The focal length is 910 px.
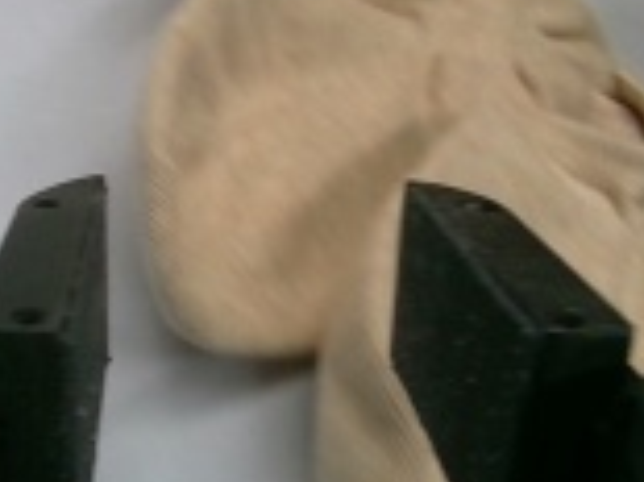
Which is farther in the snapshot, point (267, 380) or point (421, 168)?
point (421, 168)

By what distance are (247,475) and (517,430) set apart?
0.072 m

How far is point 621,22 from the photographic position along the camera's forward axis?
286 mm

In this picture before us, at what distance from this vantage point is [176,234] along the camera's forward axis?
6.02 inches

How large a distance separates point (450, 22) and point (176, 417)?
126 mm

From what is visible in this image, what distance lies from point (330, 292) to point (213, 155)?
3.4 cm

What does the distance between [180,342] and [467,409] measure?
72 mm

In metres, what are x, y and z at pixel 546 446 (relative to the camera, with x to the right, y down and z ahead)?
(0.018, 0.017, 0.080)

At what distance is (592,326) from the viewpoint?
7.8 centimetres

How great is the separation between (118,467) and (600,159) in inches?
5.13

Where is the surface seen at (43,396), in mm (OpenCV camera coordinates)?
(-23, 13, 73)

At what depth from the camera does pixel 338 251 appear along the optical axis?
0.169 m

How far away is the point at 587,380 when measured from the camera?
0.258 feet

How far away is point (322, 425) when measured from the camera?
14.1cm

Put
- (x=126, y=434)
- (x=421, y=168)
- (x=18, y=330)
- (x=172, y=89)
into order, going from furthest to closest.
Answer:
(x=421, y=168), (x=172, y=89), (x=126, y=434), (x=18, y=330)

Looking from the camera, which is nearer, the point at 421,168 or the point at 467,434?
the point at 467,434

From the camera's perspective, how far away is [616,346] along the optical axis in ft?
0.255

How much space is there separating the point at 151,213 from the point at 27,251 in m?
0.066

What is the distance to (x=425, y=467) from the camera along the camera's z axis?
5.35 inches

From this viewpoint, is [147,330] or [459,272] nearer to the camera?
[459,272]

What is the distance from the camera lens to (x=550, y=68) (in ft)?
0.765

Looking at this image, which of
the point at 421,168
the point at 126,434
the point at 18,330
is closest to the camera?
the point at 18,330

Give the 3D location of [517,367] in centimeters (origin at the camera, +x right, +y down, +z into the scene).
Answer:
(1.6, 1.1, 7.9)
